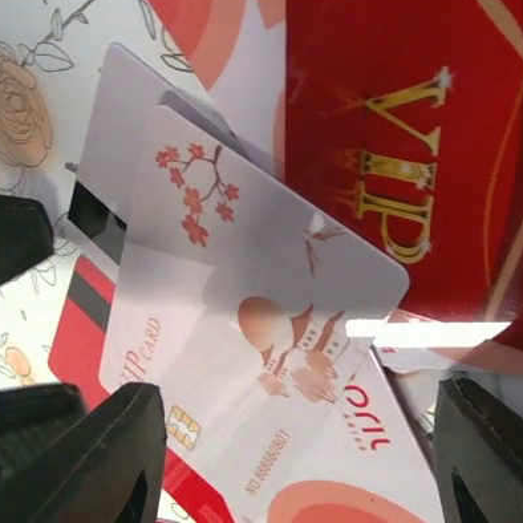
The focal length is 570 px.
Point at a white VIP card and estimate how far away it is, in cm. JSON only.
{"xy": [251, 278], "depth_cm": 10.9}
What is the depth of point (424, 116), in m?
0.078
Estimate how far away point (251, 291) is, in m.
0.110
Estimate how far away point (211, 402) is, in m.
0.129
